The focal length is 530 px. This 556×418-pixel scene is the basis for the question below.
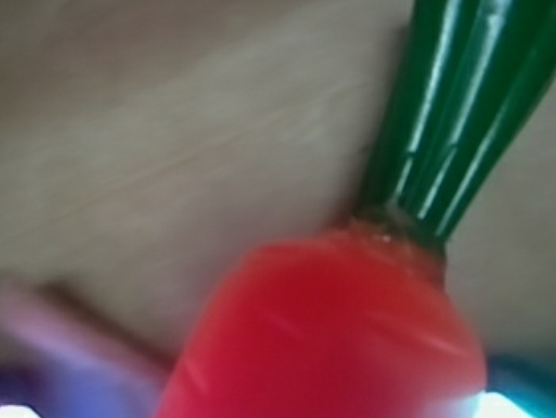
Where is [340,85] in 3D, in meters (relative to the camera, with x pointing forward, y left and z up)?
(0.091, -0.011, 0.021)

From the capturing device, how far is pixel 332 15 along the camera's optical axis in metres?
0.09

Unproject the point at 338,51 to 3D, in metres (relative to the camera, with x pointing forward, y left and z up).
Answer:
(0.091, -0.010, 0.027)

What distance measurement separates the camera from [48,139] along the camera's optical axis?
0.282 ft

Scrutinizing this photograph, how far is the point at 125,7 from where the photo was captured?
0.09m

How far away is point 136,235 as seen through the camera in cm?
8.7

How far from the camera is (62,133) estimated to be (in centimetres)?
8.6

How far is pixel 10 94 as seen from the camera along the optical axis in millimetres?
85

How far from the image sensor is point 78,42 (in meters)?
0.09

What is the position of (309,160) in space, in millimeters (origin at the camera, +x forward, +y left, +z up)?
(90, -5, 8)

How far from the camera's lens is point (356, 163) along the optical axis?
9.1cm

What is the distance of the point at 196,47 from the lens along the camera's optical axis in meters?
0.09

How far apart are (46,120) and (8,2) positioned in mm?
22
